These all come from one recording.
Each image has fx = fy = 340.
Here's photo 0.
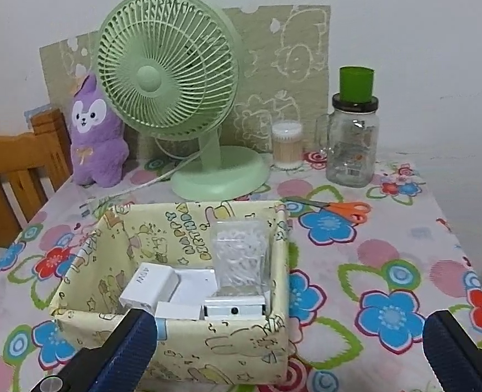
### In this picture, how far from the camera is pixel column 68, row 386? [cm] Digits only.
7

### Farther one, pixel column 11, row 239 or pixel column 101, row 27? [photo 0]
pixel column 11, row 239

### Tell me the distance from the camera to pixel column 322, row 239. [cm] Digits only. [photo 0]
43

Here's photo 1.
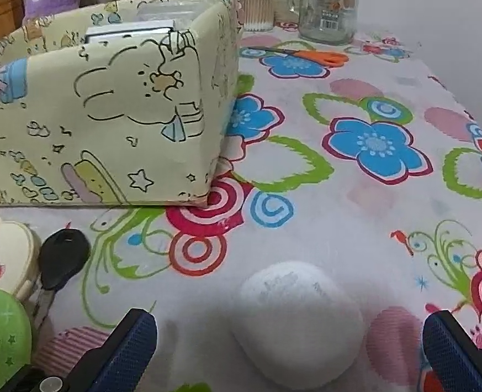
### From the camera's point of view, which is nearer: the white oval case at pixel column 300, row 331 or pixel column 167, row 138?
white oval case at pixel column 300, row 331

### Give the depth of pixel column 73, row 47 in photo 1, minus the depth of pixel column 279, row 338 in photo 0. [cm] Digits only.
-9

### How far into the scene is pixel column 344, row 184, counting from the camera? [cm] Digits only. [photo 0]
53

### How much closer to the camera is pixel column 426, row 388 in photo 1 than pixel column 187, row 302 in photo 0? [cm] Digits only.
25

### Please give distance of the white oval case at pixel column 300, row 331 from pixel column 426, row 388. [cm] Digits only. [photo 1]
6

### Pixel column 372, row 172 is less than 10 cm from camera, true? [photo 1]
no

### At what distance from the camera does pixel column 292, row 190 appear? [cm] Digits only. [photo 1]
20

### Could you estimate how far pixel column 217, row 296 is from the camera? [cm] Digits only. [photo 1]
15

